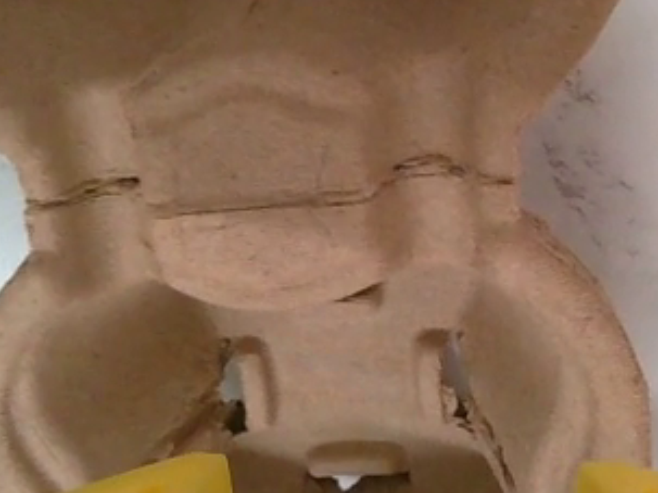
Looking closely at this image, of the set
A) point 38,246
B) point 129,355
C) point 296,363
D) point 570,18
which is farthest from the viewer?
point 296,363

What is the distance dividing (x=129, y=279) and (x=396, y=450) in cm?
7.5

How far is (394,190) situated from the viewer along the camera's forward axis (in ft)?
0.408

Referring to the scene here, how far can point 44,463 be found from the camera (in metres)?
0.142

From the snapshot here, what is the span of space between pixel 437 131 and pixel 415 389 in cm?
6.9

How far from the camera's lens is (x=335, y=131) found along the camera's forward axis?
11.4 cm

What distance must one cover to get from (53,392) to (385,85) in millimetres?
73

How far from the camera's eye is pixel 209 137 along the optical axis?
11.7 cm

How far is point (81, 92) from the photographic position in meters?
0.125

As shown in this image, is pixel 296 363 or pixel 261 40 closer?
pixel 261 40

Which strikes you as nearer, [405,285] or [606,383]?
[606,383]

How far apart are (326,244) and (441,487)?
0.079 metres

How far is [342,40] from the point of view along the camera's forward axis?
0.118 meters

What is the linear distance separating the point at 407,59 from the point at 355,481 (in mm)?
104

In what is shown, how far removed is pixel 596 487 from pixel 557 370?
1.58 inches

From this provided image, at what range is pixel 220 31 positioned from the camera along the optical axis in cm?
12.2

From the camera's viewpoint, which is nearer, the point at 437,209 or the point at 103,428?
the point at 437,209

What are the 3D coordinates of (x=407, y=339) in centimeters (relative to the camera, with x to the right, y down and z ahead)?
(1.6, 1.8, 16.9)

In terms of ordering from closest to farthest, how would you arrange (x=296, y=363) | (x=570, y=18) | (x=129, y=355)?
(x=570, y=18), (x=129, y=355), (x=296, y=363)

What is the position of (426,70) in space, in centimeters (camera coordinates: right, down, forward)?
(1.4, -2.4, 11.7)

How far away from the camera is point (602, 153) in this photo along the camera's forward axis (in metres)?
0.160

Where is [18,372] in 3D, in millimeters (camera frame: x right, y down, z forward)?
(-48, 19, 140)

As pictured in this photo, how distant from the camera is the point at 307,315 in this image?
0.169 metres
